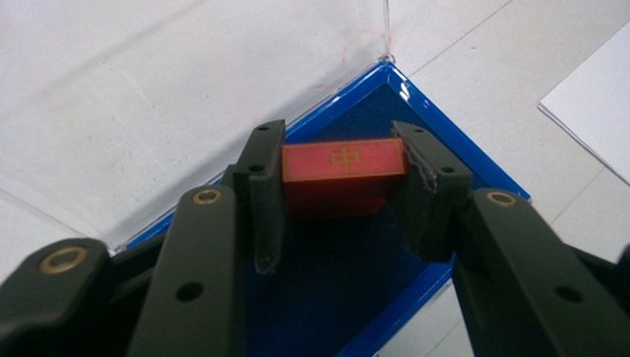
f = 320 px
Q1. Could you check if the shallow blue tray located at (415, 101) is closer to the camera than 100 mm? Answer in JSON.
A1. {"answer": false}

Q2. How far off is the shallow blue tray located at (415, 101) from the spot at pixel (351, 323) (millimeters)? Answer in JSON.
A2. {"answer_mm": 92}

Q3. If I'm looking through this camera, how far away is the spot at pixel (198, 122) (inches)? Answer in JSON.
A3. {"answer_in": 5.8}

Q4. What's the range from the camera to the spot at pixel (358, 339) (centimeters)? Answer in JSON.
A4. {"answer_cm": 10.8}

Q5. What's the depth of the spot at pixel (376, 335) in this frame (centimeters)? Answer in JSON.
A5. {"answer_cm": 10.9}

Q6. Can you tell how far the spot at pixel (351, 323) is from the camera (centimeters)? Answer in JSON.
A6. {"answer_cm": 11.0}

